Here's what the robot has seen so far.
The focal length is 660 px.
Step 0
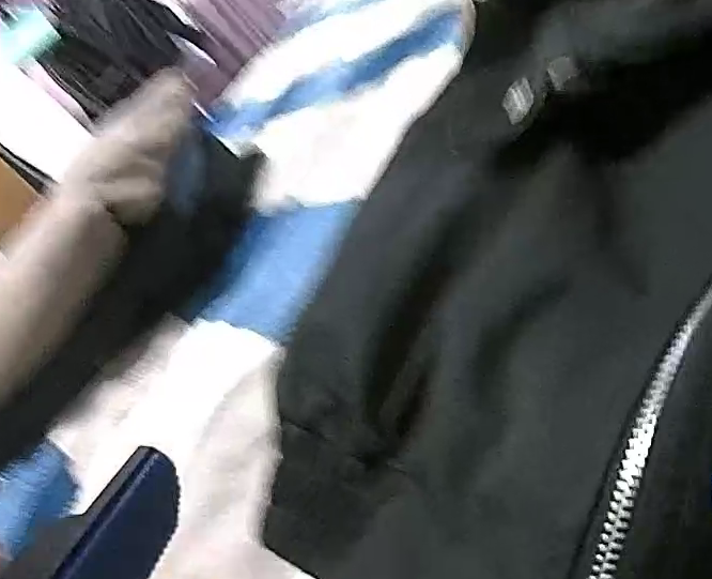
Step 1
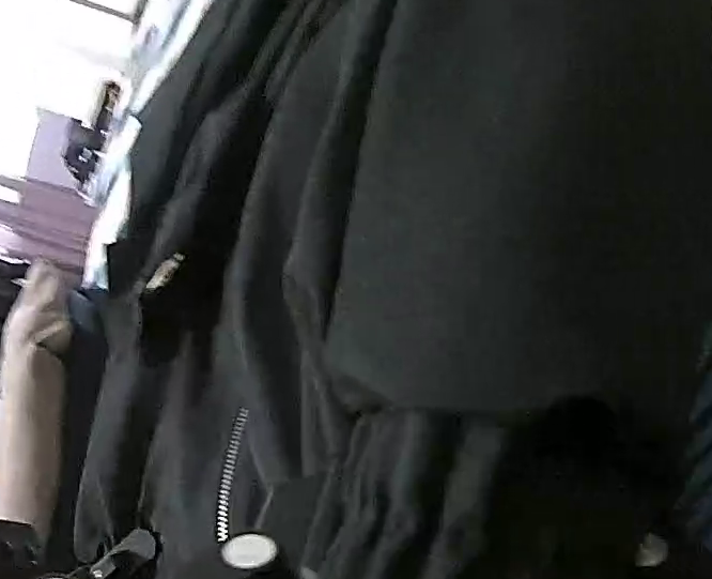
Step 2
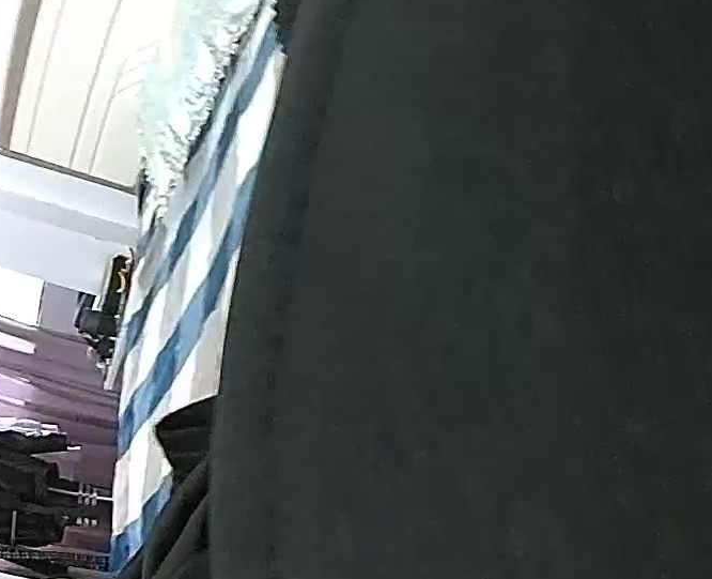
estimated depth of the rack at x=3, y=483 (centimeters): 246.5
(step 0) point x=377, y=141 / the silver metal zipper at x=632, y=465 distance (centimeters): 48.3
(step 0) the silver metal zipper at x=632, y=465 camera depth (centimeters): 12.6
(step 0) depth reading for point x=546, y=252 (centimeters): 22.6
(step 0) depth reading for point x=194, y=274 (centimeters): 56.4
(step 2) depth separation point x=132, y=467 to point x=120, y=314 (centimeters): 90.3
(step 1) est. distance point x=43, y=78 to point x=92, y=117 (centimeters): 29.1
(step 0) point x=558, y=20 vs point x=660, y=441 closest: point x=660, y=441
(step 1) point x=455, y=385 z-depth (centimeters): 9.0
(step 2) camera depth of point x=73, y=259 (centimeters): 232.0
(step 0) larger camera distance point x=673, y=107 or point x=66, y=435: point x=66, y=435
